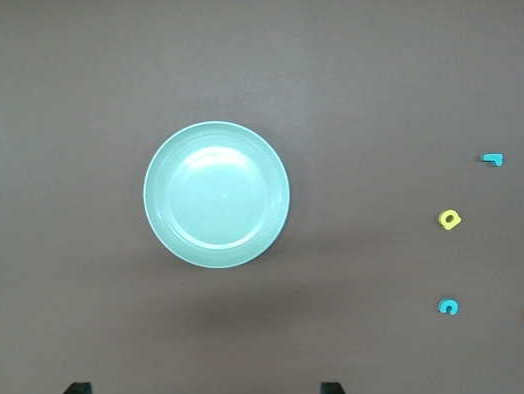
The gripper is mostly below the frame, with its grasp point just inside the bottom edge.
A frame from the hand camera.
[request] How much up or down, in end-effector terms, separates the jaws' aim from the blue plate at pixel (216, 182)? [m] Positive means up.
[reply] 0.114
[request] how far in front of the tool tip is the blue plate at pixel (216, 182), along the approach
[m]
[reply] 0.383
